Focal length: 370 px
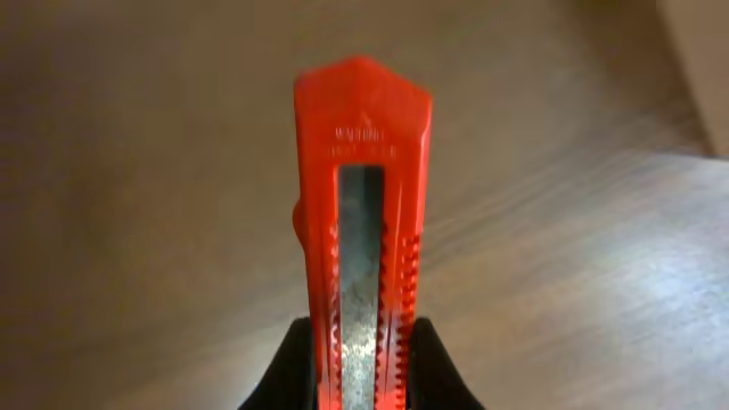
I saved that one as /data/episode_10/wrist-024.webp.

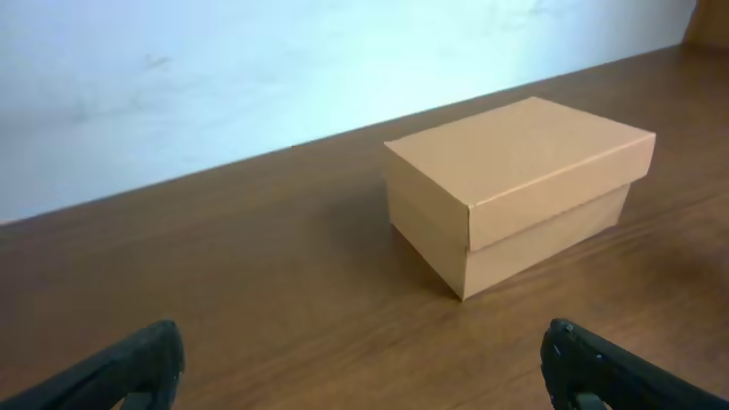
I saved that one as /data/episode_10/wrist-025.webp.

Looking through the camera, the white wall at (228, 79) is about 0.548 m away.
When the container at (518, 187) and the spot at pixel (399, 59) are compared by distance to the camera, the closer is the container at (518, 187).
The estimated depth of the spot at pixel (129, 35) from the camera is 0.479 m.
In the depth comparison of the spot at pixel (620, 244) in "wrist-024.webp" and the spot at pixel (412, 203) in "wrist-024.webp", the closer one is the spot at pixel (412, 203) in "wrist-024.webp".
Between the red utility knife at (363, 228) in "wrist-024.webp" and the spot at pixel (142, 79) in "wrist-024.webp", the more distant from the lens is the spot at pixel (142, 79) in "wrist-024.webp".
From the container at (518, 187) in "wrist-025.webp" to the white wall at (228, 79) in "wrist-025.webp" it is 0.454 m.
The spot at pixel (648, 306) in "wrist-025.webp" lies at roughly 0.296 m from the camera.
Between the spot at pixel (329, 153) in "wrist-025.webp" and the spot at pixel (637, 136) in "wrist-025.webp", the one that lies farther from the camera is the spot at pixel (329, 153) in "wrist-025.webp".
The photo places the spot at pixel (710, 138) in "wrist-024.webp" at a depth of 0.259 m.
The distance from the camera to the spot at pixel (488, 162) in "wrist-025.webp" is 0.312 m.
